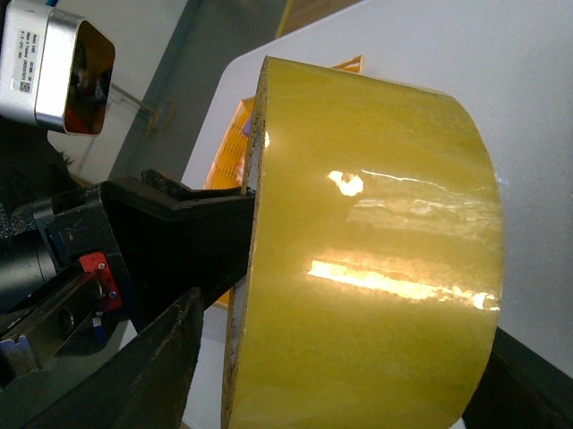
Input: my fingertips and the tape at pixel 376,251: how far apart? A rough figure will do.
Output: 4 centimeters in a straight line.
